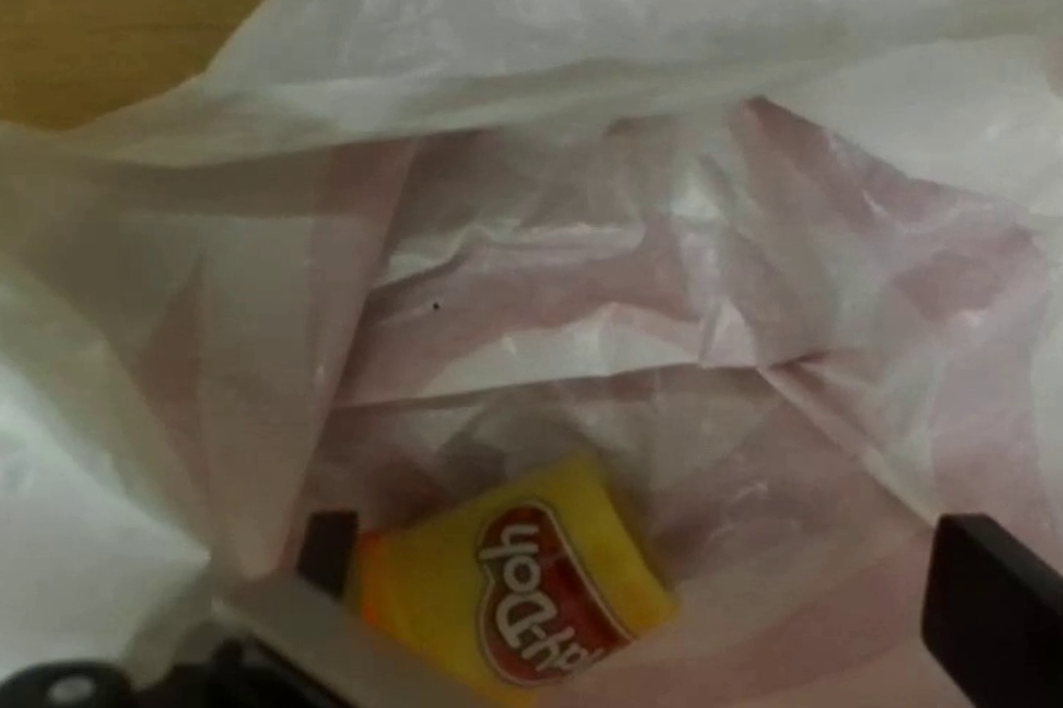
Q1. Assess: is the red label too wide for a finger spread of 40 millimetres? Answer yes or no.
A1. no

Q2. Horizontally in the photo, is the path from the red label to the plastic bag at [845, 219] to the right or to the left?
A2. right

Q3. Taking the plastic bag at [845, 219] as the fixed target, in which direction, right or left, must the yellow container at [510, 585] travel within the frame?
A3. right

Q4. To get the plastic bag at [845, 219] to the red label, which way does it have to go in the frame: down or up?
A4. down

